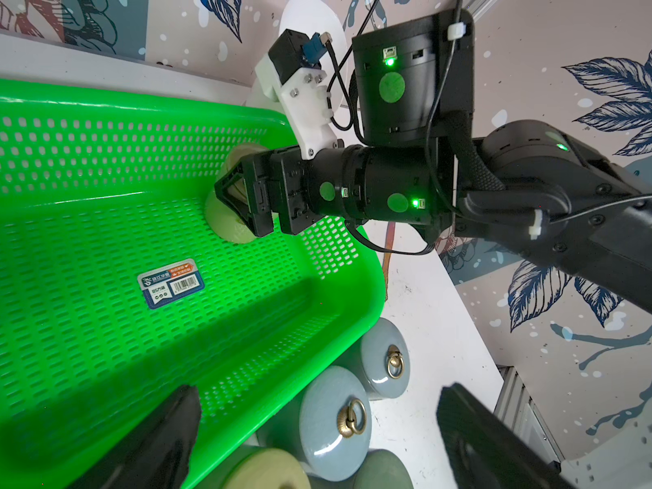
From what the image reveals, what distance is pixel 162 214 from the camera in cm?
29.8

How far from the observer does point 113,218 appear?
0.266 meters

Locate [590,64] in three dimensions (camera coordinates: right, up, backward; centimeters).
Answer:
(48.2, 30.8, -50.4)

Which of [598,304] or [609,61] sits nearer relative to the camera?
[609,61]

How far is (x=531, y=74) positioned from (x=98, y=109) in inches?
28.72

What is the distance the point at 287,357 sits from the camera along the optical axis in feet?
0.835

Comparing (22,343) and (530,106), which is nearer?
(22,343)

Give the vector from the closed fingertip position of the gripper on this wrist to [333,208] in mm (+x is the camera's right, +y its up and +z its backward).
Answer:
(7, 74, -112)

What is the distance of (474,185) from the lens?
14.9cm

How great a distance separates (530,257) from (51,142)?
0.332 m

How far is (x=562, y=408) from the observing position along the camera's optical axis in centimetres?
64.4

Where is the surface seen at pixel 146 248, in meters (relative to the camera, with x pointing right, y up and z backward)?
(-0.182, -0.004, -0.276)

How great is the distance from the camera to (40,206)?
23.0cm

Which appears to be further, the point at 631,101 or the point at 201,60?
the point at 631,101

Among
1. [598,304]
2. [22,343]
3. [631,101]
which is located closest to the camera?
[22,343]

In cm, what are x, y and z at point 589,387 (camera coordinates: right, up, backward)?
(56.3, -28.7, -60.4)

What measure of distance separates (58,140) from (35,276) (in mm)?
103

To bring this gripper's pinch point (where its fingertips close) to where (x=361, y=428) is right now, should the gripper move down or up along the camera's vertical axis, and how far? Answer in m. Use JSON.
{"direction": "down", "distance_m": 0.100}

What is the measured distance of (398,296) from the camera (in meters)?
0.515

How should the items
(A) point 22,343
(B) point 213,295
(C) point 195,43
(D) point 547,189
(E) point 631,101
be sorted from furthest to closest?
(E) point 631,101 → (C) point 195,43 → (B) point 213,295 → (A) point 22,343 → (D) point 547,189

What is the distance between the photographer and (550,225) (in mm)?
137

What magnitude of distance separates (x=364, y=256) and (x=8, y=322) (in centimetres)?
31.8

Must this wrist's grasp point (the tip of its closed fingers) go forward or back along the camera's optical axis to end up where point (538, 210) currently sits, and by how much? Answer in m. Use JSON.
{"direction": "forward", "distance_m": 0.038}

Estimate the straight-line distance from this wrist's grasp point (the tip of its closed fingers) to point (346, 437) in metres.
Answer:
0.169

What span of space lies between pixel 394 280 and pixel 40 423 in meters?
0.475

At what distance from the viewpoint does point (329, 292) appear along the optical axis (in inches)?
14.41

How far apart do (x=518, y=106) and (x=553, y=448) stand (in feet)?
2.391
